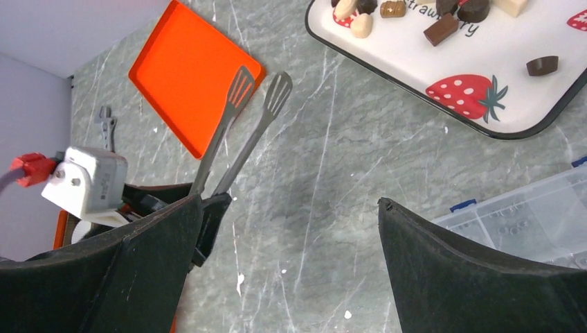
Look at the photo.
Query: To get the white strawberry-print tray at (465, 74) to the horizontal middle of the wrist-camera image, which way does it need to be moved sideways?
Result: left
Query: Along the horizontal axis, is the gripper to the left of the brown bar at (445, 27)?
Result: yes
